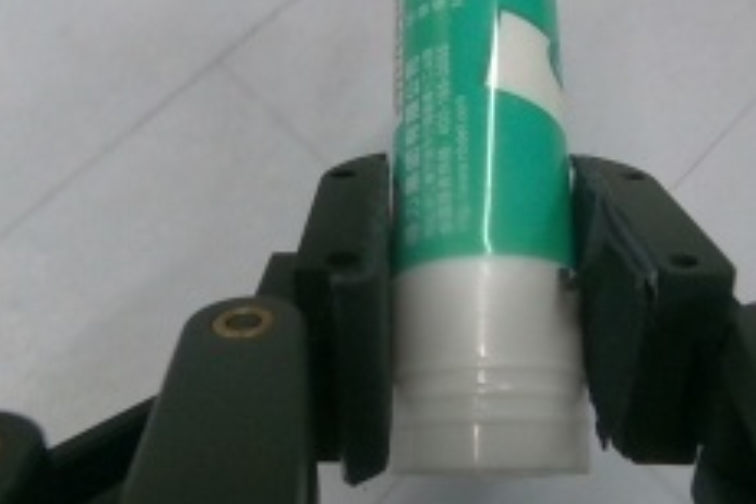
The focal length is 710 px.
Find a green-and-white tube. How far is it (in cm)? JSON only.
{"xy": [486, 332], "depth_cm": 8.2}
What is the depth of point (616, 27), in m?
0.16
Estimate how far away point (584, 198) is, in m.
0.09
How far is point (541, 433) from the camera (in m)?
0.08
